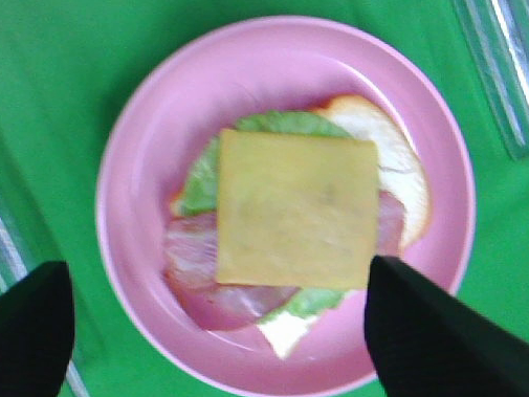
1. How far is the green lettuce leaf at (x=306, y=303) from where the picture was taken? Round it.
29 centimeters
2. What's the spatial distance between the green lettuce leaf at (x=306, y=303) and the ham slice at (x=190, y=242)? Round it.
8 centimeters
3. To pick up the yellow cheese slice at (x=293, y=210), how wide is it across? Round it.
9 centimeters
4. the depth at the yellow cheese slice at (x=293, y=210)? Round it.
28 centimeters
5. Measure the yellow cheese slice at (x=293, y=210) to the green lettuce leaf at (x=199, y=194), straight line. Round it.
5 centimeters
